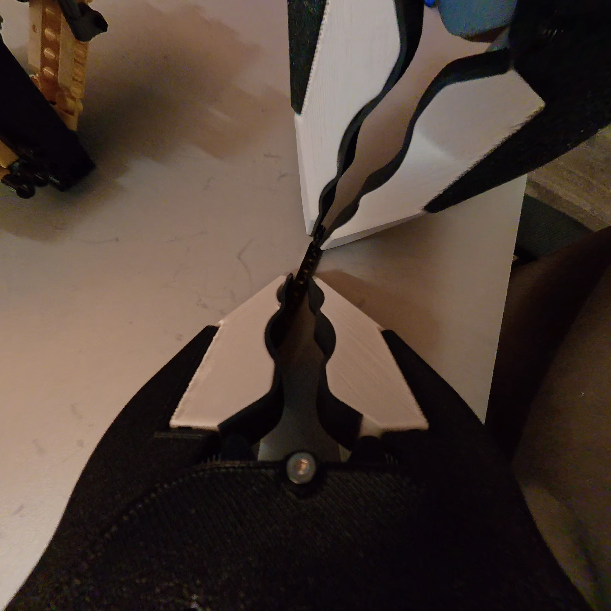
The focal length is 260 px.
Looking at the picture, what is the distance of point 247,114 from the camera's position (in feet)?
0.59

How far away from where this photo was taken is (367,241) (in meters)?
0.18

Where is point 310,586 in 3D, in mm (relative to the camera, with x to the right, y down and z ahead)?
(1, 42, 38)

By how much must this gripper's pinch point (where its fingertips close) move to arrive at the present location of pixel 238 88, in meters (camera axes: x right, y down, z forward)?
(-0.048, -0.142, 0.031)

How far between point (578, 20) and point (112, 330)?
18.8cm

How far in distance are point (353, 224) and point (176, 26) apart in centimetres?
21.1

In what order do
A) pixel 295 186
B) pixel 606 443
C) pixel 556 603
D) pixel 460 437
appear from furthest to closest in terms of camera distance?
pixel 295 186 → pixel 606 443 → pixel 460 437 → pixel 556 603

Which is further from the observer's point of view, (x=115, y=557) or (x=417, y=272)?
(x=417, y=272)

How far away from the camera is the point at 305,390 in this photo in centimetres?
14.3

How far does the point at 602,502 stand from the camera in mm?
108

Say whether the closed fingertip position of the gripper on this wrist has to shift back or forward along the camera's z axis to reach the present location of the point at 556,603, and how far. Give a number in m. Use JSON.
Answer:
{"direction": "back", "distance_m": 0.113}

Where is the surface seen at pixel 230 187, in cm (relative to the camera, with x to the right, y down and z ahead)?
(-4.8, -7.6, 16.4)

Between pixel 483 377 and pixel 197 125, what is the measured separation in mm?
251

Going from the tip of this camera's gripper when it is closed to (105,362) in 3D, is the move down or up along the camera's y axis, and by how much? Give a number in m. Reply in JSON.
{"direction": "down", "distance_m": 0.043}

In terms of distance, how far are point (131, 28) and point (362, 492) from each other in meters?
0.29

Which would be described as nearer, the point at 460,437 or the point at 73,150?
the point at 460,437

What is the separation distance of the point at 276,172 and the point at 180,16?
5.60 inches

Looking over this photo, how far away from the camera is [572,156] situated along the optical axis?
1495 mm

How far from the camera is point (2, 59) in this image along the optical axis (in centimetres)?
9.4

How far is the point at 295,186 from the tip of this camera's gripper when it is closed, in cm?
7.0

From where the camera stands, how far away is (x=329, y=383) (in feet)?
0.24

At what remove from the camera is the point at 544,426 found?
13.5cm

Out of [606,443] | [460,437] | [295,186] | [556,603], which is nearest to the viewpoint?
[556,603]

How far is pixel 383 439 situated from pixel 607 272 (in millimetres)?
194

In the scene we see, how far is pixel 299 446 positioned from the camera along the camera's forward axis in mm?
135

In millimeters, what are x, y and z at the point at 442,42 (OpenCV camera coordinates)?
(133, -254, 248)

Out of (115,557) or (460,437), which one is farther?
(460,437)
